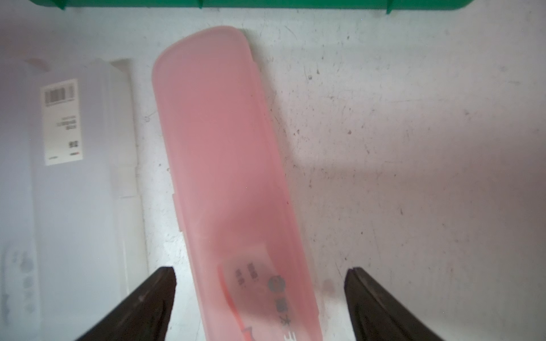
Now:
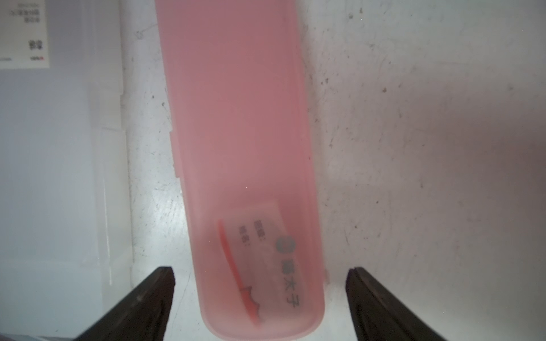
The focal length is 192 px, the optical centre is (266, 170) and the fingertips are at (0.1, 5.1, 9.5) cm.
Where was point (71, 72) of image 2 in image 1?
[97, 160]
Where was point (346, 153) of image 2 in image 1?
[325, 191]
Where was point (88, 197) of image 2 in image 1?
[110, 257]
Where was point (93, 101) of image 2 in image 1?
[113, 178]
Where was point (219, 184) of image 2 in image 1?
[217, 233]
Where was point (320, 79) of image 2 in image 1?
[293, 131]
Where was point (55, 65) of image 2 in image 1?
[87, 156]
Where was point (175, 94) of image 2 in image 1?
[174, 164]
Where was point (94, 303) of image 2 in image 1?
out of view
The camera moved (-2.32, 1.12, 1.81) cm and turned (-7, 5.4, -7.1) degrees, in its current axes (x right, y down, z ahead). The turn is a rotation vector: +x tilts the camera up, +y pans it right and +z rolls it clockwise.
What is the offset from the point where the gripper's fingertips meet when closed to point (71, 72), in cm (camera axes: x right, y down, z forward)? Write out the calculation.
In image 1: (97, 160)
Lens distortion: small, but non-square pixels can throw off triangulation
Depth ≈ 10.5 cm
Right of the camera ≈ -10.7 cm
Down from the camera ≈ -5.0 cm
From the fingertips = (right, down, depth) − fingertips = (-10.7, -5.0, 10.5) − (0.1, 5.1, 9.5) = (-10.8, -10.1, 1.0) cm
If I closed now, would that point be between the fingertips? no
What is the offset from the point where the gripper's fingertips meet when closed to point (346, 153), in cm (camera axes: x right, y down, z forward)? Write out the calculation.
In image 1: (325, 191)
Lens distortion: small
With the camera's turn undone = (325, 191) rotated by (7, -5.4, 7.1) degrees = (304, 173)
Shift in x = 304 − 346 = -42 px
Pixels from centre = 304 − 266 = 38 px
Depth = (focal length × move right − pixels from centre × move ahead) ÷ shift = (192 × (-2.32) − 38 × 1.81) ÷ (-42) = (-445.44 − 68.78) ÷ (-42) = -514.22 ÷ (-42) = 12.2 cm
Right of the camera = (x − centre x) × depth ÷ focal length = (346 − 266) × 12.2 ÷ 192 = 5.1 cm
Down from the camera = (y − centre y) × depth ÷ focal length = (153 − 170) × 12.2 ÷ 192 = -1.1 cm
From the fingertips = (right, down, depth) − fingertips = (5.1, -1.1, 12.2) − (0.1, 5.1, 9.5) = (5.0, -6.2, 2.7) cm
If I closed now, would that point be between the fingertips? no
